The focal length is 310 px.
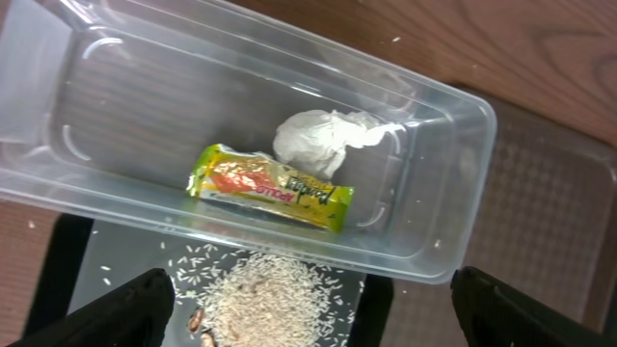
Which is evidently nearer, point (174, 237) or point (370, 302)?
point (174, 237)

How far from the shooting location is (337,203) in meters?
0.279

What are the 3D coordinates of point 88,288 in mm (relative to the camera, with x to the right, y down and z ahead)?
(-186, 96, 259)

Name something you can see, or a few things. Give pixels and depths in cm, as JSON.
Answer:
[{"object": "tub", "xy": [115, 106], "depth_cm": 25.6}, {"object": "black tray", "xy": [126, 260], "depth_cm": 26.4}]

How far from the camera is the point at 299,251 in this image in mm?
203

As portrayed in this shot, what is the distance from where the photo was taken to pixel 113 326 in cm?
6.8

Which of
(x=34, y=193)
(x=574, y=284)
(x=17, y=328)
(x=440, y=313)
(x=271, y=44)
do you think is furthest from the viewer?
(x=574, y=284)

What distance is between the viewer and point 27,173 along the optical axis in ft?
0.774

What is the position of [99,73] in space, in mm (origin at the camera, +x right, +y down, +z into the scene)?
(-172, -82, 252)

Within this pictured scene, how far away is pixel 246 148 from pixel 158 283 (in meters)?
0.202

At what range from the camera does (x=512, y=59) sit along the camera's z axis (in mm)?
344

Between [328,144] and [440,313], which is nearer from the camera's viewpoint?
[328,144]

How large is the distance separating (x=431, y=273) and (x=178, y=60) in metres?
0.260

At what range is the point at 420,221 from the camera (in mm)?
262

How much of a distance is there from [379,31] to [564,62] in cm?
23.4

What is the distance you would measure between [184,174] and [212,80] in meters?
0.086

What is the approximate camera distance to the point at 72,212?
0.546 ft

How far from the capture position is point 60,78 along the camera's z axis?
0.240 m
